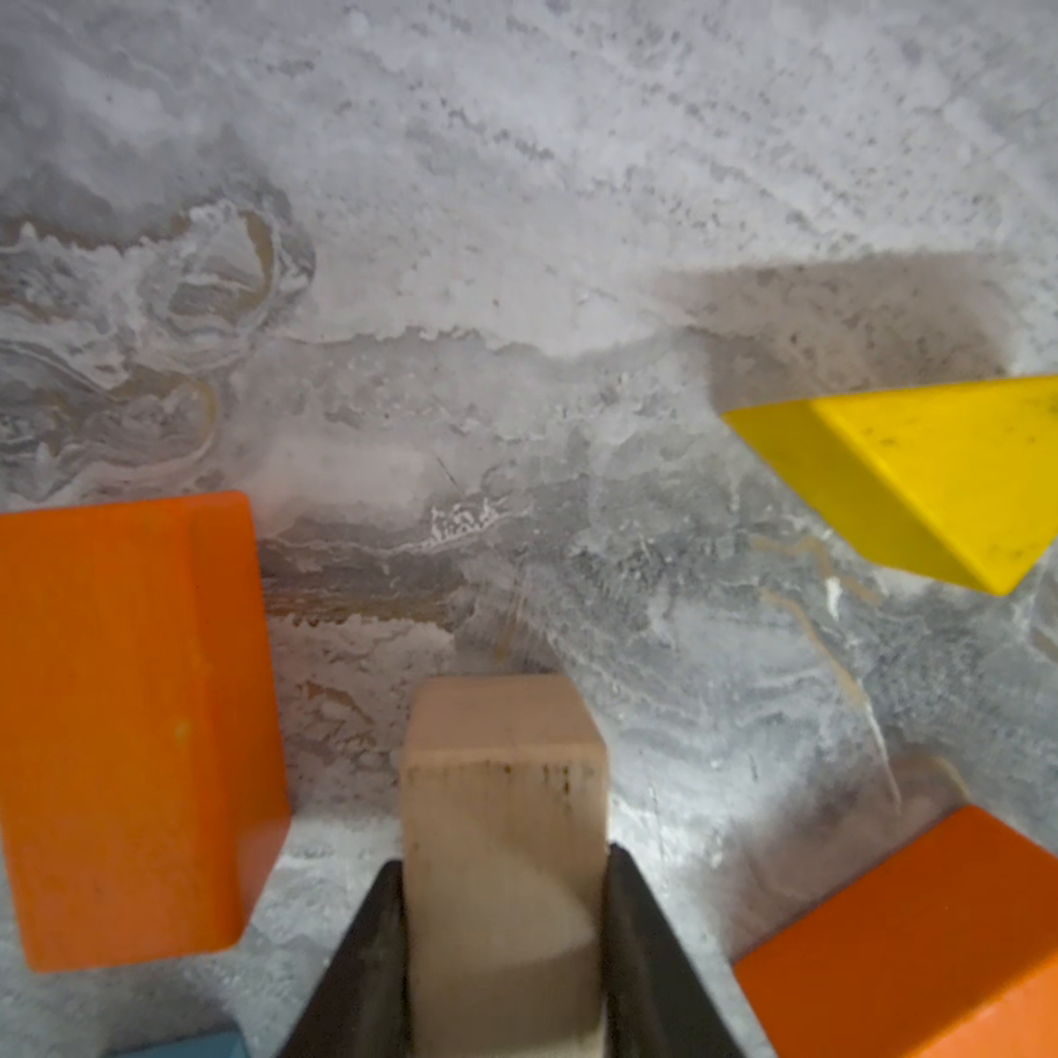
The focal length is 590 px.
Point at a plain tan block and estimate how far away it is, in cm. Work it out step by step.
Pixel: (504, 755)
Opposite edges: (404, 866), (605, 866)
Size in pixels = 605 - 404 = 201 px
Physical size ≈ 2.7 cm
Depth = focal length × physical size / size in pixels = 590 × 2.7 / 201 = 7.9 cm
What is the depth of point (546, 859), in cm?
7.9
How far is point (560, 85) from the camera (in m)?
0.095
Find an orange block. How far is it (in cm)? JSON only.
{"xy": [110, 614], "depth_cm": 7.4}
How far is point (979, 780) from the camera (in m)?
0.119
